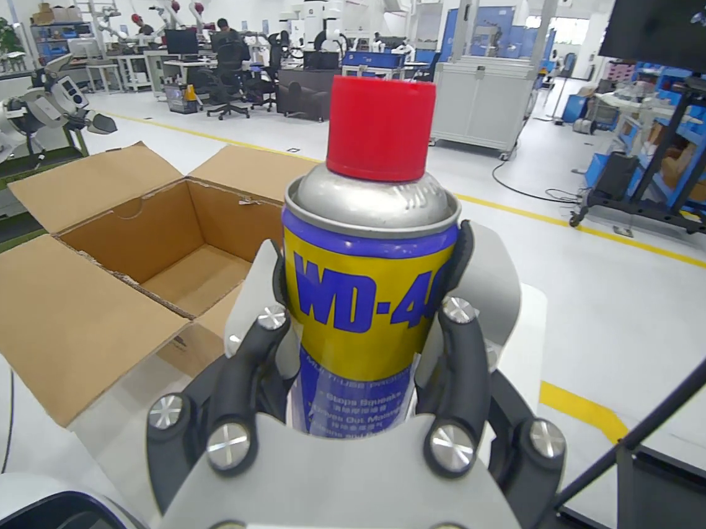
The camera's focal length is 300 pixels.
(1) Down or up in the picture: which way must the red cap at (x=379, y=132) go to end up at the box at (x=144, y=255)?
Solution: Down
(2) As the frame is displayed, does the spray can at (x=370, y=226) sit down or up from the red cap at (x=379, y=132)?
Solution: Down
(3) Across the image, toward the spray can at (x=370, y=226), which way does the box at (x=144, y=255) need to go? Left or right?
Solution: Right
